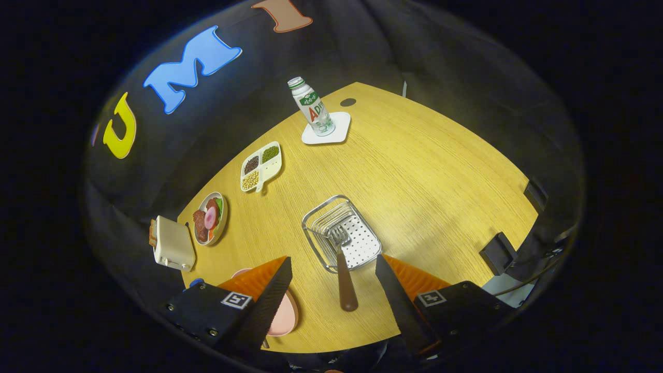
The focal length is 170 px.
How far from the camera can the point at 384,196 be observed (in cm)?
28.5

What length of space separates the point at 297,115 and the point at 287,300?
0.61 meters

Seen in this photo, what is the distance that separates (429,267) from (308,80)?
2.177ft

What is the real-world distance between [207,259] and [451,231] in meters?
0.60

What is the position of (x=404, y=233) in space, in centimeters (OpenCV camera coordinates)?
(10.6, 7.2, 24.3)

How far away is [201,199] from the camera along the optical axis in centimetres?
52.0

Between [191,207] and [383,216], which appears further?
[191,207]

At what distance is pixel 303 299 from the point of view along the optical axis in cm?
23.7

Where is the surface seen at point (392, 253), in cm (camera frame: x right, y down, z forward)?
(8.7, 10.5, 23.4)

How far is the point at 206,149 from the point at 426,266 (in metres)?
0.73

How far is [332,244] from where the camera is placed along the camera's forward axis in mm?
254

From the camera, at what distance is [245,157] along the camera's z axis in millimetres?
521

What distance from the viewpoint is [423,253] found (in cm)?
21.6

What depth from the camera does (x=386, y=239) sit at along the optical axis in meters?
0.25

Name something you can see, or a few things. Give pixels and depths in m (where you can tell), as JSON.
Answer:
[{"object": "wire cutlery holder", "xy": [315, 244]}, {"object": "counter", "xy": [440, 170], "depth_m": 0.268}]

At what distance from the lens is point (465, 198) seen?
0.747ft

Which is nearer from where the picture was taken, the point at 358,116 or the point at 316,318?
the point at 316,318

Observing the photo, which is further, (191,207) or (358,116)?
(191,207)
